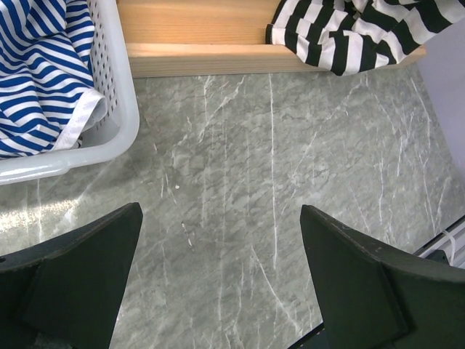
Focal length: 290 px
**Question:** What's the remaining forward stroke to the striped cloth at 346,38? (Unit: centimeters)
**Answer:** It's 30.8 centimetres.

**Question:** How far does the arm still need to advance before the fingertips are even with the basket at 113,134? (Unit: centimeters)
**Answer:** Approximately 10.0 centimetres.

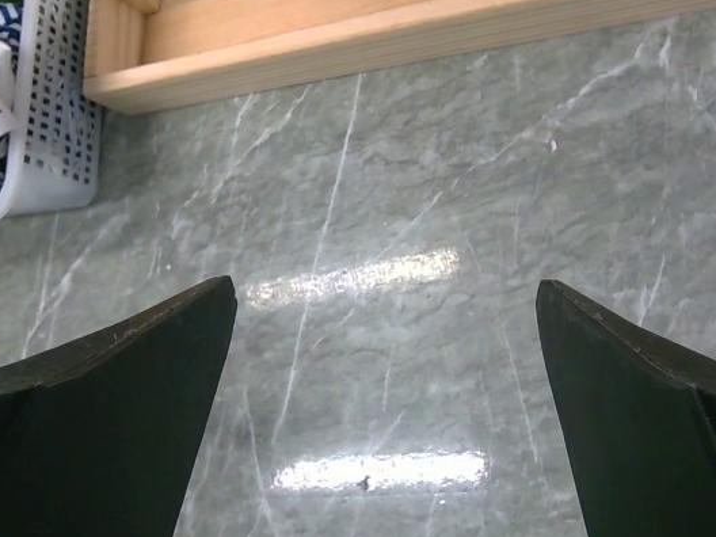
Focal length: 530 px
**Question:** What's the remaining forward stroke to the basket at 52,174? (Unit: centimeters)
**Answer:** It's 22.4 centimetres.

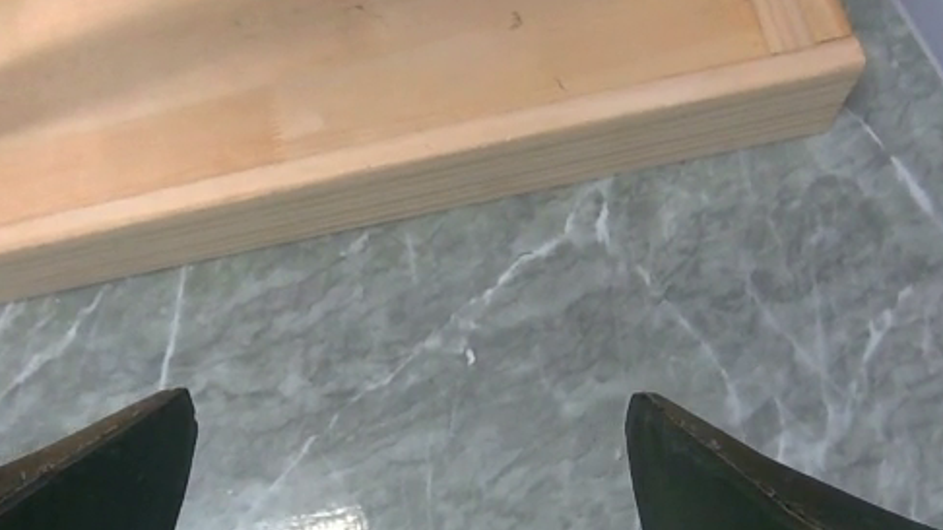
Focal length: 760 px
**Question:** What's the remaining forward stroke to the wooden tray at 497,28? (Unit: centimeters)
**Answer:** It's 30.4 centimetres.

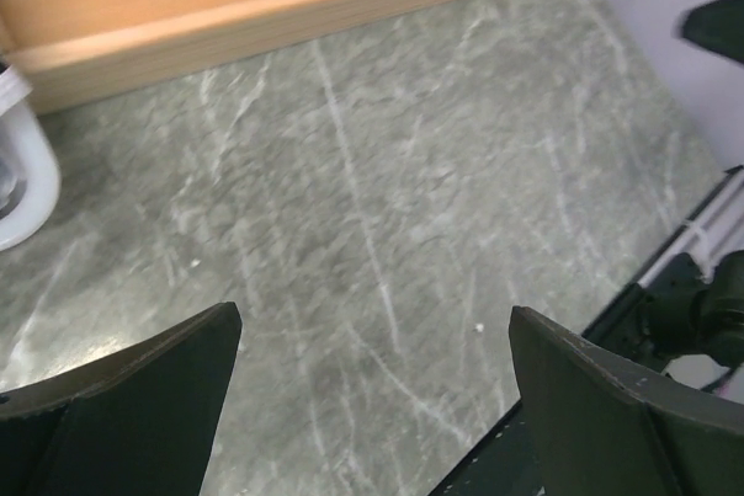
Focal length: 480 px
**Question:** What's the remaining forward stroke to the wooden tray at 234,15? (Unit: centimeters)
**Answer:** It's 28.7 centimetres.

